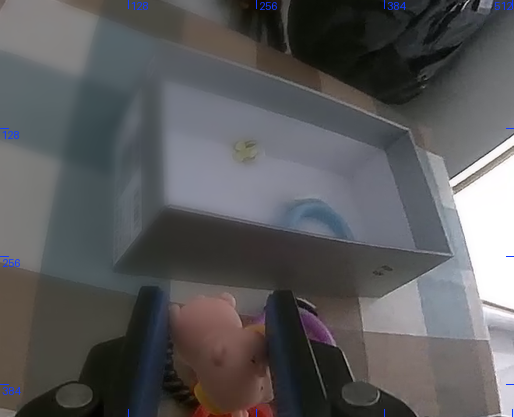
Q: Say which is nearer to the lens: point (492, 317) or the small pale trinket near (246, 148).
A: small pale trinket near (246, 148)
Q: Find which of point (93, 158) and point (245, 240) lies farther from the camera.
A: point (93, 158)
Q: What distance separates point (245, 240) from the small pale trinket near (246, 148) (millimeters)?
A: 107
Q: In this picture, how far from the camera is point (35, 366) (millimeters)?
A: 173
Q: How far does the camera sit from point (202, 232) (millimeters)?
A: 193
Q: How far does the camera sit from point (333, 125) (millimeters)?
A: 296
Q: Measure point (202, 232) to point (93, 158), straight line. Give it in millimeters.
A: 85
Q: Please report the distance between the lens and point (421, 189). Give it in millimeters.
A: 293
